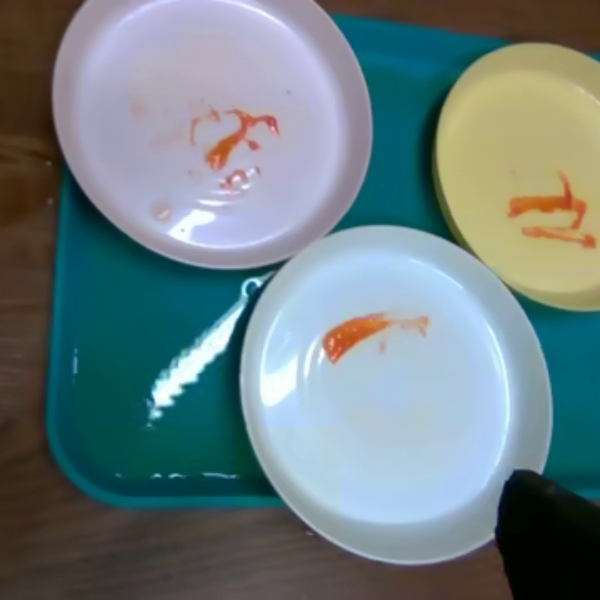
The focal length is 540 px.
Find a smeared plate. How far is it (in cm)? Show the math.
Pixel: (395, 430)
Endpoints: (300, 517), (486, 269)
Apparent size = √((486 − 300)² + (517 − 269)²) = 310 px
Actual size ≈ 18.2 cm
Distance = focal length × actual size ÷ apparent size = 540 × 18.2 ÷ 310 = 31.7 cm
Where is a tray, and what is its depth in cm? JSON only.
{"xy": [152, 310], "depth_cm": 30.8}
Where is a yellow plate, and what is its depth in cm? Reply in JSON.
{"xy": [555, 160], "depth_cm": 37.5}
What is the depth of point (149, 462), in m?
0.294
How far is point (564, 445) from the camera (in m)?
0.343
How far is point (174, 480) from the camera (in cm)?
29.3
